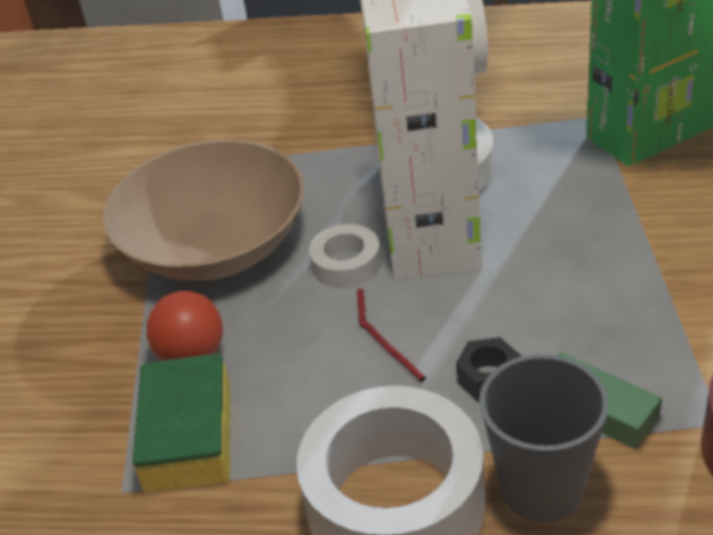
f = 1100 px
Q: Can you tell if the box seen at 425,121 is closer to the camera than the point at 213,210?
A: yes
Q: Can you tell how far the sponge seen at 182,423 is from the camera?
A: The sponge seen at 182,423 sits about 70.5 cm away.
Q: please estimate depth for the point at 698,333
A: 76.2 cm.
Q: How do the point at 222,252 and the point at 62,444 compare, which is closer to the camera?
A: The point at 62,444, by the look of it.
